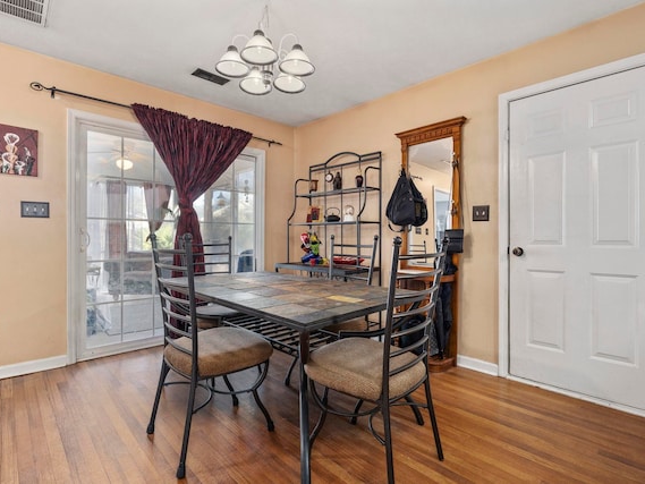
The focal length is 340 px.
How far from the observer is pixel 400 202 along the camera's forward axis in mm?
3120

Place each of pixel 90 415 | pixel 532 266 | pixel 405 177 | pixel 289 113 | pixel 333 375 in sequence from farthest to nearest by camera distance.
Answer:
pixel 289 113 > pixel 405 177 > pixel 532 266 > pixel 90 415 > pixel 333 375

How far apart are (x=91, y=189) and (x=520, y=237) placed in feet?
11.6

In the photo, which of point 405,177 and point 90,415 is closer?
point 90,415

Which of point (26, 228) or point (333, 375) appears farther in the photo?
point (26, 228)

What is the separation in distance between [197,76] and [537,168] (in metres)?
2.86

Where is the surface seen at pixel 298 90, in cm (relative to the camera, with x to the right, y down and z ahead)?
(-15, -97, 217)

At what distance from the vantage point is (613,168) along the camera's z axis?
2.15 metres

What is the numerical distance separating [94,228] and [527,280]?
357cm

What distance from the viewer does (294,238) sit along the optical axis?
4375 millimetres

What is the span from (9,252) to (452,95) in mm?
3736

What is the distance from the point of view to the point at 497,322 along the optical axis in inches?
105

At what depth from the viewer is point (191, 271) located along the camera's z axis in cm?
156

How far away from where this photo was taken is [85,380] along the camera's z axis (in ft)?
8.08

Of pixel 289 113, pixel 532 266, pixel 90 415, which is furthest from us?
pixel 289 113

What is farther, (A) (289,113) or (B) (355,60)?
(A) (289,113)

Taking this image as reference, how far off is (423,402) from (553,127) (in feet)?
6.84

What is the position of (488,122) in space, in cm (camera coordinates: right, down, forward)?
(132, -95, 272)

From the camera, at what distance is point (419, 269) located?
3138 millimetres

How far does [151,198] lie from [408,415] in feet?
9.50

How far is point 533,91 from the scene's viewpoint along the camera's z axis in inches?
96.9

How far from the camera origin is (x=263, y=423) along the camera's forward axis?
6.26 ft

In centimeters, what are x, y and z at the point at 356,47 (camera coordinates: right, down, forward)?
(25, -144, 252)
